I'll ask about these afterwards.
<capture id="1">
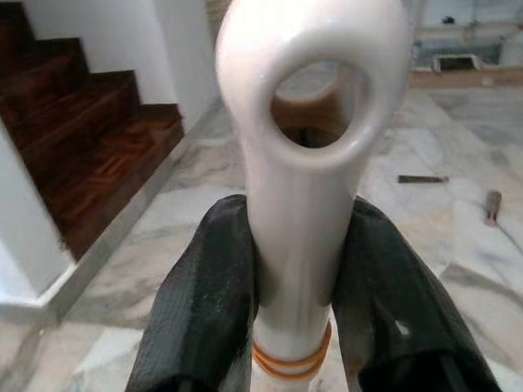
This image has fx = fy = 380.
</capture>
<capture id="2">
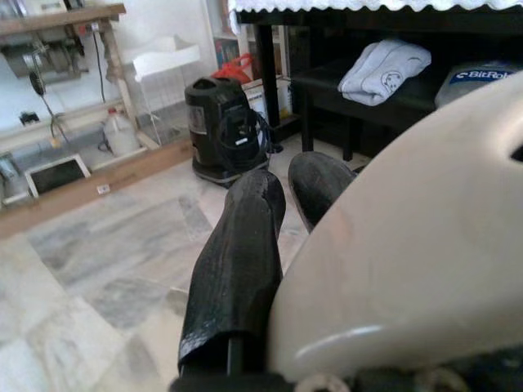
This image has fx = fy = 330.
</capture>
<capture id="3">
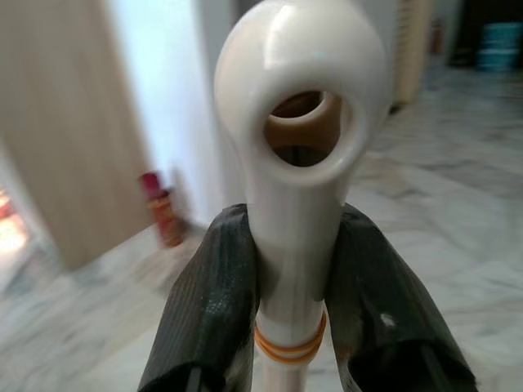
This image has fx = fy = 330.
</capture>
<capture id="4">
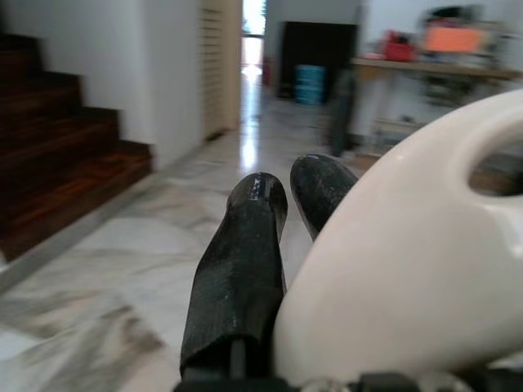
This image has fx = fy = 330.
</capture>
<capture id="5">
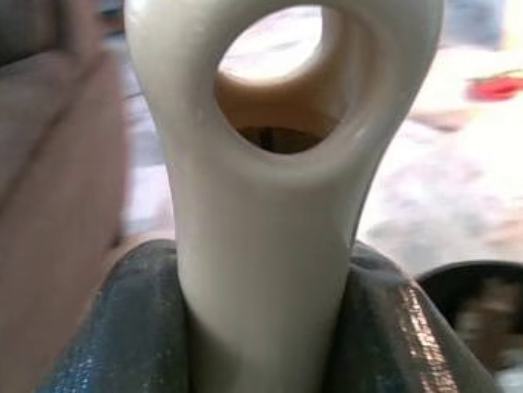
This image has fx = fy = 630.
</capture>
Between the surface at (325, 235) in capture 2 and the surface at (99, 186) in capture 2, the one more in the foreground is the surface at (325, 235) in capture 2.
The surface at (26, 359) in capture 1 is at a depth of 97 cm.
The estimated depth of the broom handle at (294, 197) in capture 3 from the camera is 6 cm.
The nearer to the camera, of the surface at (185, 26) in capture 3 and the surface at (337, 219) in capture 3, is the surface at (337, 219) in capture 3.
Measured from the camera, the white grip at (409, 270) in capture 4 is 7 cm away.
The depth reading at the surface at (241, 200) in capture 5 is 6 cm.
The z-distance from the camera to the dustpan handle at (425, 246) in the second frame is 7 cm.
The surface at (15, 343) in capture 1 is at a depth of 102 cm.
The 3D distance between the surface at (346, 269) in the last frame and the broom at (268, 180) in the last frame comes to 2 cm.
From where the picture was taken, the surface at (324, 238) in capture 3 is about 7 cm away.
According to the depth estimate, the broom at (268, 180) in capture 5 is 6 cm from the camera.
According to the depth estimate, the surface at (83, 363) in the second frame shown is 83 cm from the camera.
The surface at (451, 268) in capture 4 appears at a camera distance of 7 cm.
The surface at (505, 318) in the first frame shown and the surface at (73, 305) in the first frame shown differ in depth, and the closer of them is the surface at (505, 318) in the first frame shown.
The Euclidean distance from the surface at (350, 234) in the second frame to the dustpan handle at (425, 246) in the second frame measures 2 cm.
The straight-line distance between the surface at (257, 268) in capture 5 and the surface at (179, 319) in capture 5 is 1 cm.
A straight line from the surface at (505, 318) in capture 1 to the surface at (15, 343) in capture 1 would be 123 cm long.
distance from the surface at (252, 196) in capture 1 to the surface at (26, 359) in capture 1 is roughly 115 cm
